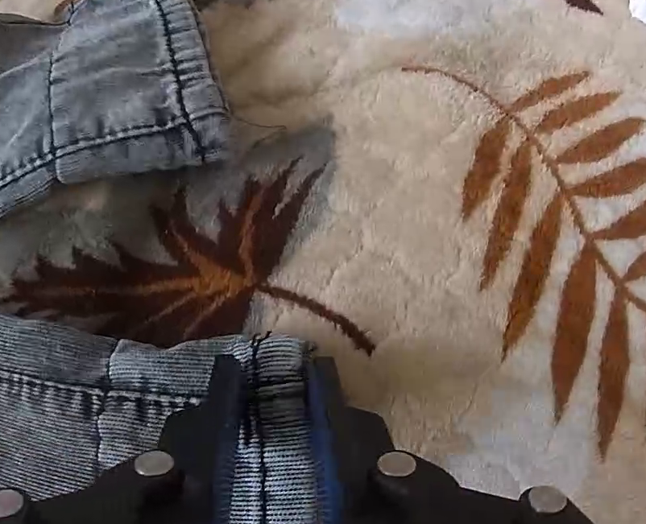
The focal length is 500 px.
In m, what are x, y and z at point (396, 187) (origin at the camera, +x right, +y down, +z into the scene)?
(0.026, -0.025, 0.168)

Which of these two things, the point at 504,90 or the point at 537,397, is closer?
the point at 537,397

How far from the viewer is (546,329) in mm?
141

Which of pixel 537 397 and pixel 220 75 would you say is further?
pixel 220 75

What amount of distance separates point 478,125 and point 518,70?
1.62 inches

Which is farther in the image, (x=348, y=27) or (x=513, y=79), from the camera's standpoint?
(x=348, y=27)

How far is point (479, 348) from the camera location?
141 millimetres

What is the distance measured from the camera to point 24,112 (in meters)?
0.158

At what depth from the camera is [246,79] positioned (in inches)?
7.88

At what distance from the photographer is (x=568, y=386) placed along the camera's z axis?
0.436 ft

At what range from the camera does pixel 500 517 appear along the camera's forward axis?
0.072m

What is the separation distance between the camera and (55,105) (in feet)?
0.504

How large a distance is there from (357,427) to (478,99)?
0.139 meters

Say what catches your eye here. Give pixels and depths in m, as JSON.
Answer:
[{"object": "blanket", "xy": [503, 72], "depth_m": 0.187}]

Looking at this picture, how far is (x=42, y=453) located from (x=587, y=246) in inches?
7.32

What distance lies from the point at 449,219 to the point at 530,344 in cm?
4.9

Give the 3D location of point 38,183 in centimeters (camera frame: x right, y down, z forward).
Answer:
(-9.5, -2.6, 14.5)

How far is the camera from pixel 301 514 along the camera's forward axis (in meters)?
0.114
